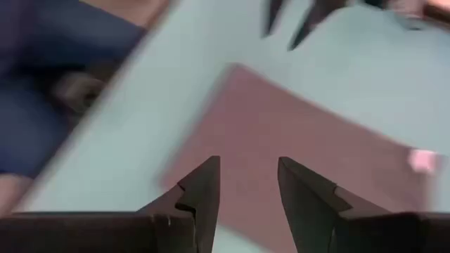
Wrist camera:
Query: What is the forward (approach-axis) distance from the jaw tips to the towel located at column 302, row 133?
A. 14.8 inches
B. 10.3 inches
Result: B.
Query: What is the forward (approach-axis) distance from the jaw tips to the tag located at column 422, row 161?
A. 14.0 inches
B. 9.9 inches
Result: B.
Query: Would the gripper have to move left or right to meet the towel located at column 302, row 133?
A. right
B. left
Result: A.
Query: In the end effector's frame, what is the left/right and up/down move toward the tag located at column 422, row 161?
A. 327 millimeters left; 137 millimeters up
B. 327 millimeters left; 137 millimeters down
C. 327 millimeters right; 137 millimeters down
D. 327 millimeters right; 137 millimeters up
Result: C.
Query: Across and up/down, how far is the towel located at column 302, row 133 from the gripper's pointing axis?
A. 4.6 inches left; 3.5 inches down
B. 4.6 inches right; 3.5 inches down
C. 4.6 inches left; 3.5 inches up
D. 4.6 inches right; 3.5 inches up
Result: B.
